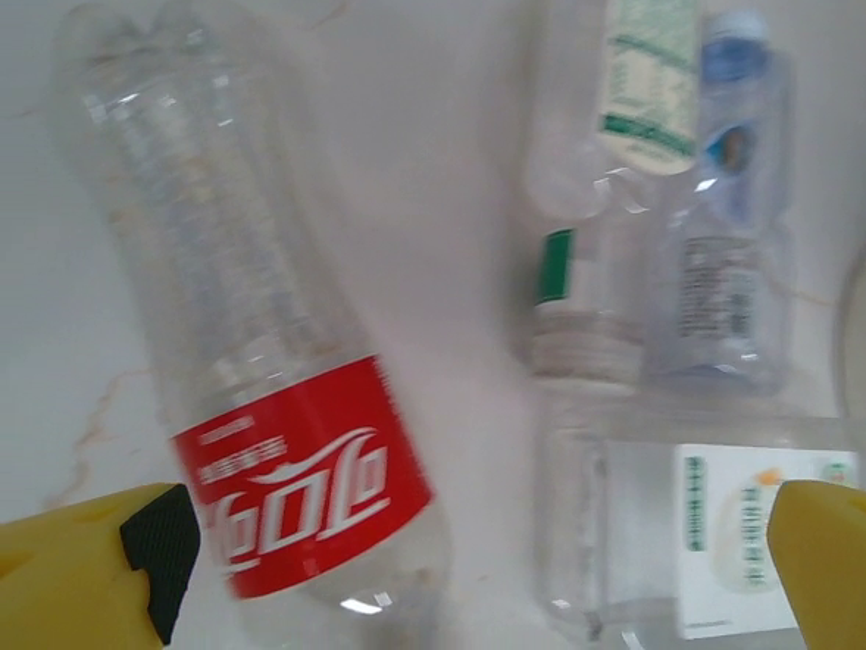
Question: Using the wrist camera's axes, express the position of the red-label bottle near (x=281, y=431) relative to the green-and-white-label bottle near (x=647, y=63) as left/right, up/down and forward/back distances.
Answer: 11.0 centimeters left, then 11.6 centimeters down, then 6.7 centimeters back

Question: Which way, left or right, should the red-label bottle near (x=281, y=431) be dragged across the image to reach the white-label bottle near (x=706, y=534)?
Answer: right

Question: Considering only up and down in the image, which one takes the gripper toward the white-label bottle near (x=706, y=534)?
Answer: down

